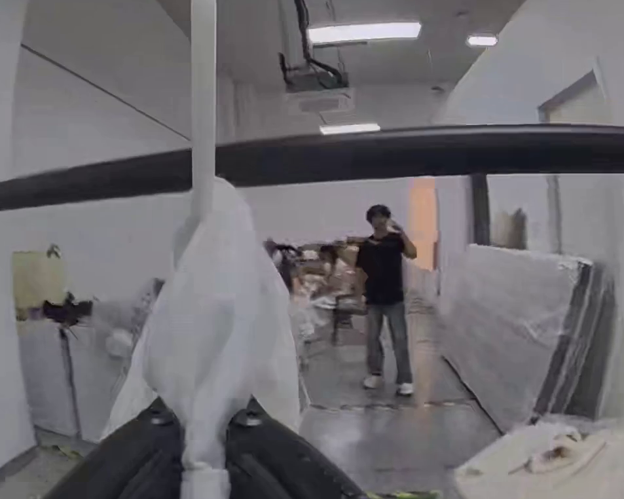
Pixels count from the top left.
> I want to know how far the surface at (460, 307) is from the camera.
Roughly 3.888 m.
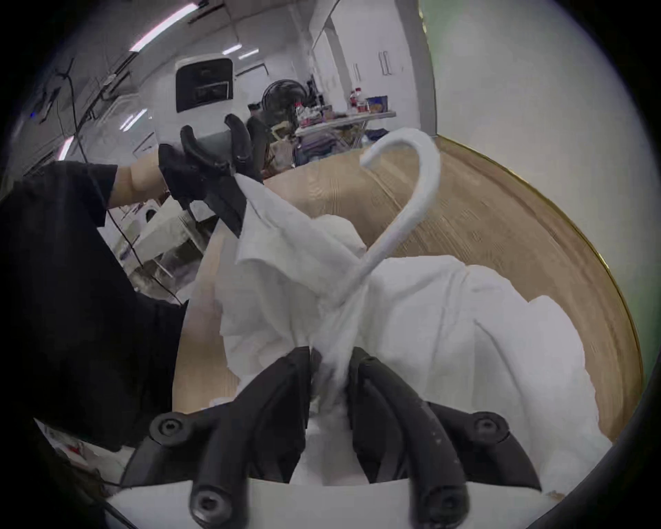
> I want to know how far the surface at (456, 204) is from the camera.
Roughly 0.255 m.
